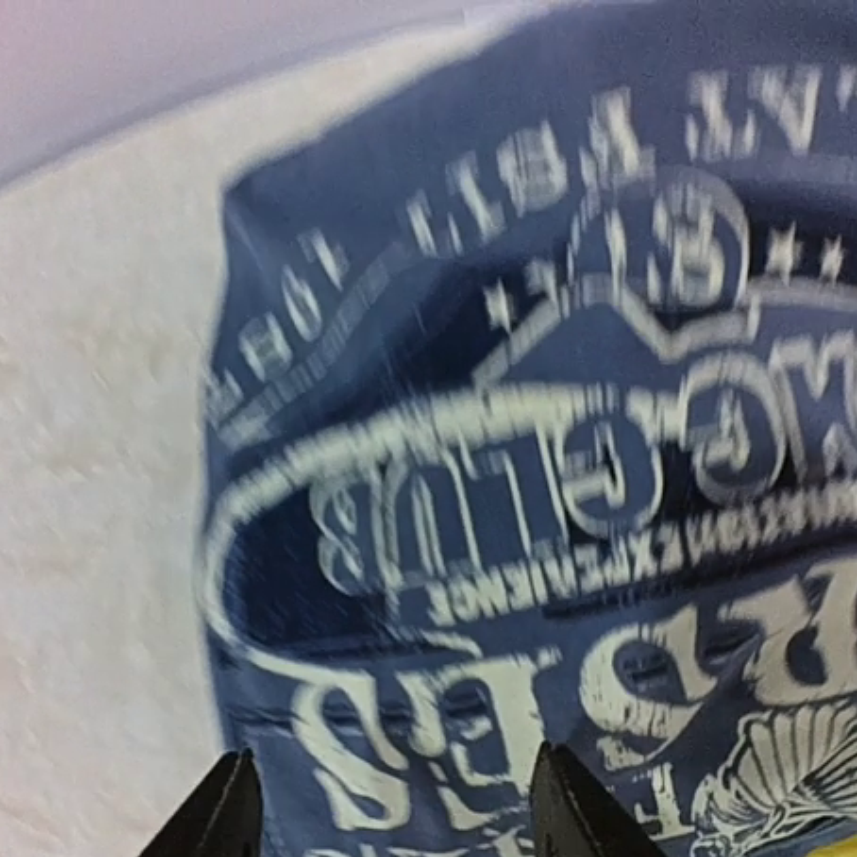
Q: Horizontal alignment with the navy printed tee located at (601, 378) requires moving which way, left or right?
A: right
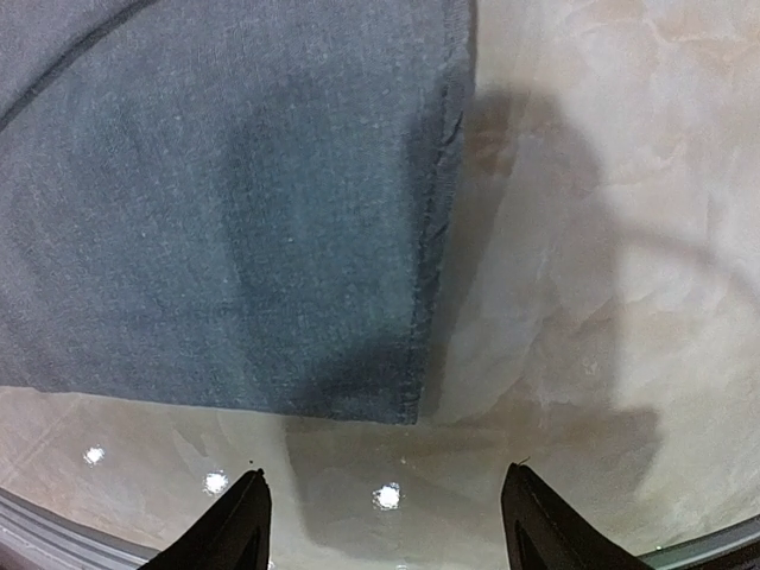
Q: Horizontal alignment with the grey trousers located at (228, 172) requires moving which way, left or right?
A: left
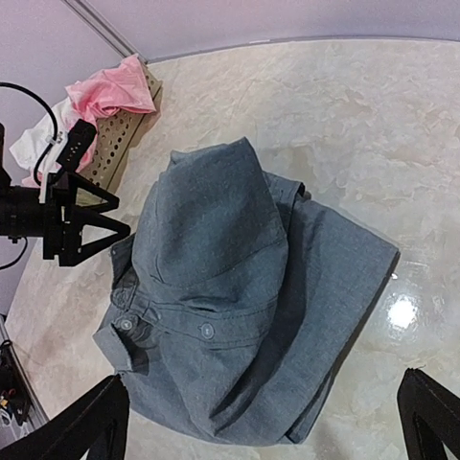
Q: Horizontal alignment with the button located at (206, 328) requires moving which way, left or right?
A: left
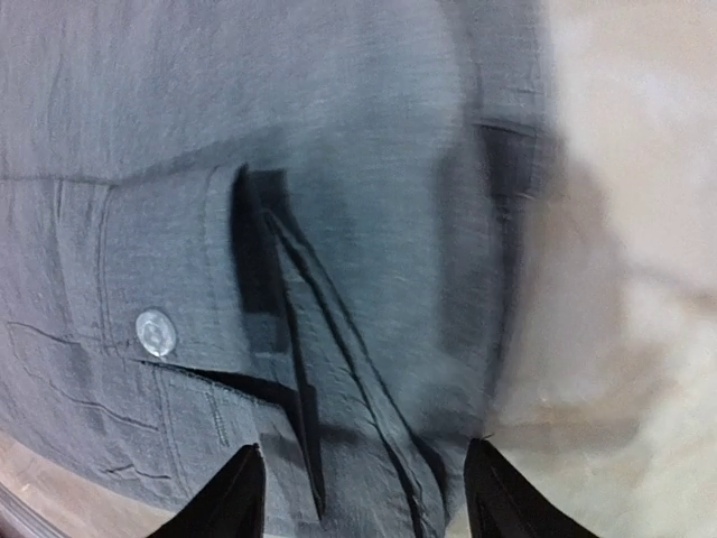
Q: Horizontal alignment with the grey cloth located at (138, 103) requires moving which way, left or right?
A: left
